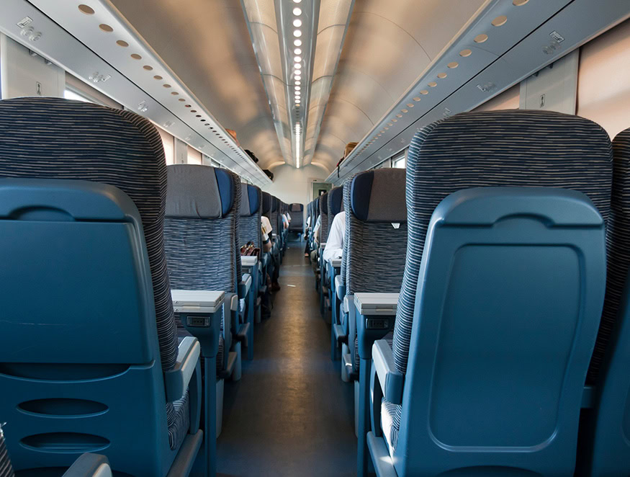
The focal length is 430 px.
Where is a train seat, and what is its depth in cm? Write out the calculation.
Pixel: (207, 251)
Opposite edges: (192, 164), (218, 432)
Apparent size = √((218 − 192)² + (432 − 164)²) = 269 px
Real size ≈ 137.9 cm
Depth = focal length × real size / apparent size = 430 × 137.9 / 269 = 220.4 cm
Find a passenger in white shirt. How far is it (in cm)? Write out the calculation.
Pixel: (335, 238)
Opposite edges: (330, 259), (342, 211)
Apparent size = √((342 − 330)² + (259 − 211)²) = 49 px
Real size ≈ 39.0 cm
Depth = focal length × real size / apparent size = 430 × 39.0 / 49 = 342.2 cm
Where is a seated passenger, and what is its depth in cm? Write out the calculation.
Pixel: (268, 248)
Opposite edges: (263, 215), (276, 291)
Apparent size = √((276 − 263)² + (291 − 215)²) = 77 px
Real size ≈ 82.7 cm
Depth = focal length × real size / apparent size = 430 × 82.7 / 77 = 461.8 cm
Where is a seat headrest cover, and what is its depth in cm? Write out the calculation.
Pixel: (198, 192)
Opposite edges: (166, 189), (234, 195)
Apparent size = √((234 − 166)² + (195 − 189)²) = 68 px
Real size ≈ 33.4 cm
Depth = focal length × real size / apparent size = 430 × 33.4 / 68 = 211.2 cm
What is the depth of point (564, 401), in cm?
115.0
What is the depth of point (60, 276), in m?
1.052
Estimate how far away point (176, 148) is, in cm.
625.4
